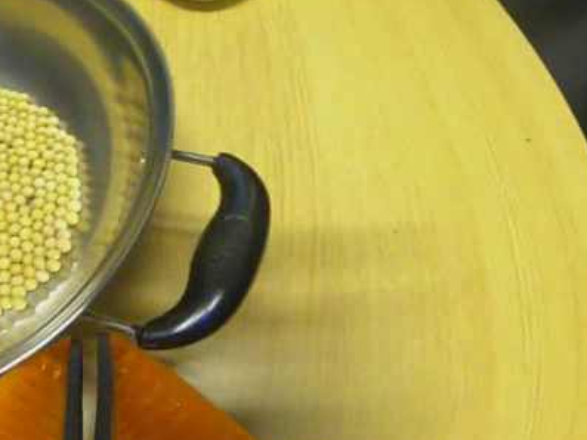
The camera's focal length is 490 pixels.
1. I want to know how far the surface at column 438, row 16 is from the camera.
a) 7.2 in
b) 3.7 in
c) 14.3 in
c
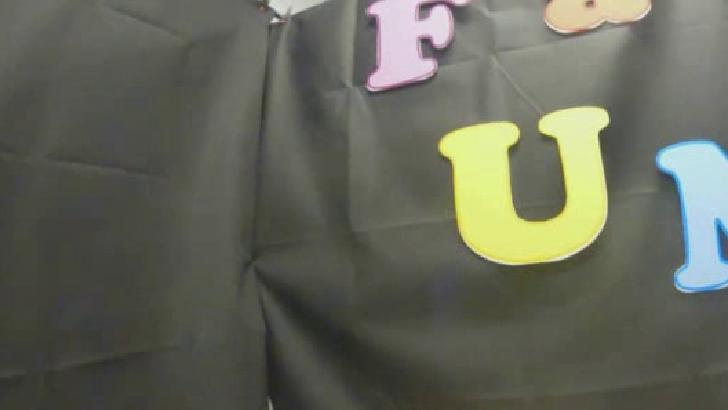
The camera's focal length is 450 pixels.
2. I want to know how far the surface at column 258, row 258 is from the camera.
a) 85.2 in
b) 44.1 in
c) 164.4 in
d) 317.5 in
b
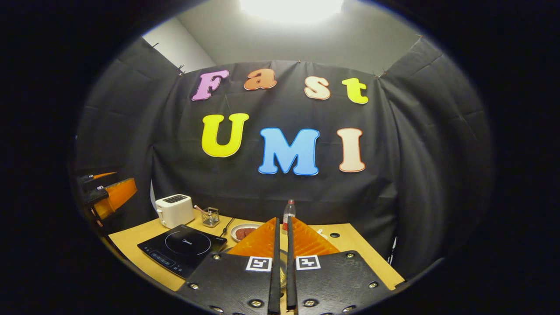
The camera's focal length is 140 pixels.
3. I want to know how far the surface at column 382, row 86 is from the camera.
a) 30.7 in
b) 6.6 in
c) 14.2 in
a
